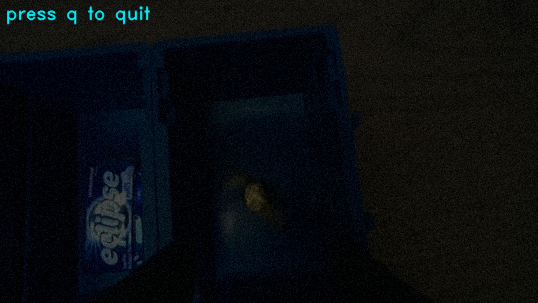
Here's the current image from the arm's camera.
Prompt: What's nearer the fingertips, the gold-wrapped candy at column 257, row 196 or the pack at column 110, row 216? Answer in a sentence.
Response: The gold-wrapped candy is the nearer one.

